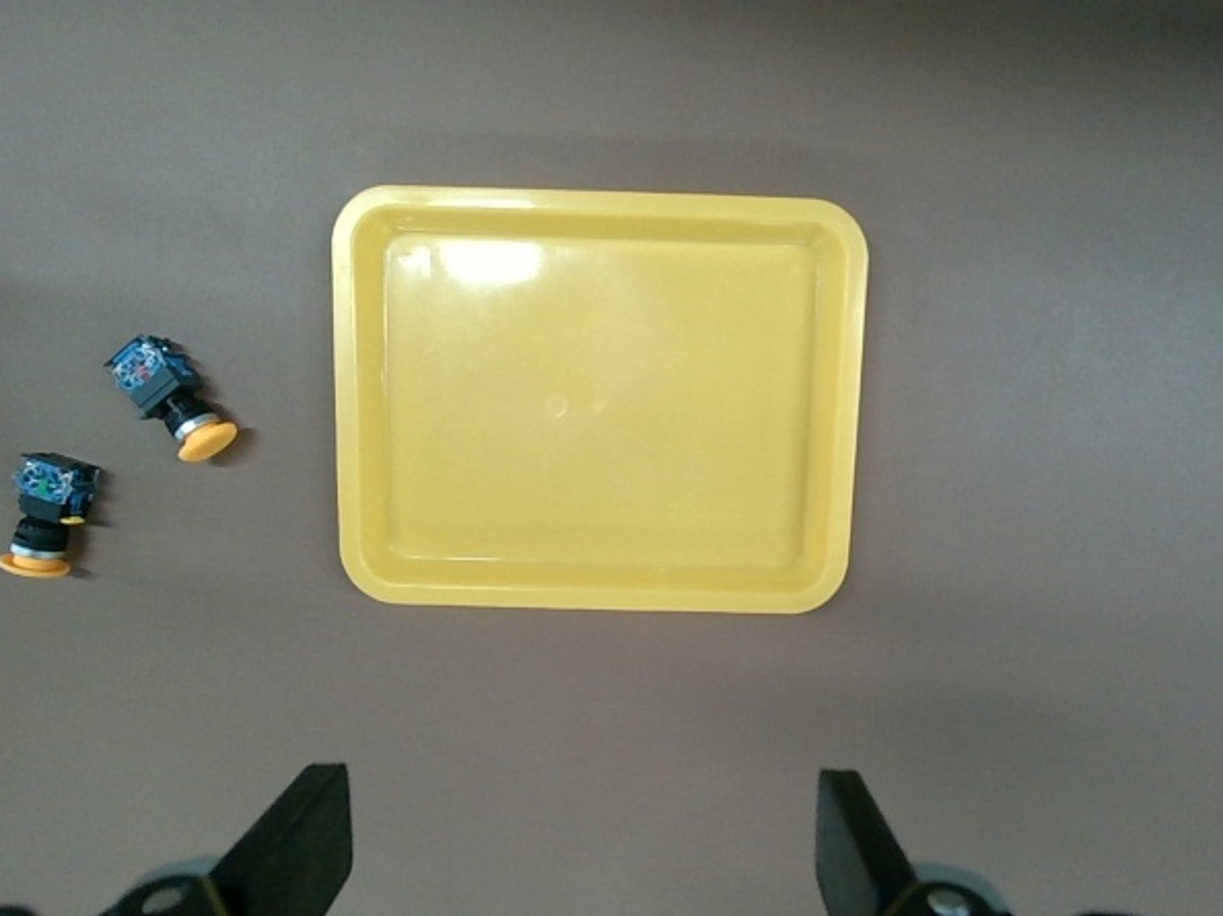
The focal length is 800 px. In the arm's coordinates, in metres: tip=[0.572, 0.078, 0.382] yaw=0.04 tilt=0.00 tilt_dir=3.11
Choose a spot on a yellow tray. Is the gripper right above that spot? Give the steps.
Yellow tray: at (600, 385)
Going straight down, the gripper lands at: (623, 519)
Gap right in the picture ≈ -0.013 m
Gap up in the picture ≈ 0.091 m
Picture right, in the arm's axes = (cos(yaw), sin(yaw)) = (cos(0.04), sin(0.04)) = (0.999, 0.040)
Picture up, in the arm's axes = (-sin(yaw), cos(yaw)) = (-0.040, 0.999)
Move = gap right * picture right + gap up * picture up = -0.013 * (0.999, 0.040) + 0.091 * (-0.040, 0.999) = (-0.017, 0.090) m
Goal = tip + move = (0.572, 0.078) + (-0.017, 0.090) = (0.555, 0.168) m
Distance to move = sqrt((-0.017)^2 + 0.090^2) = 0.092 m
Lined up (within 0.02 m)? 0.092 >= 0.02, so no
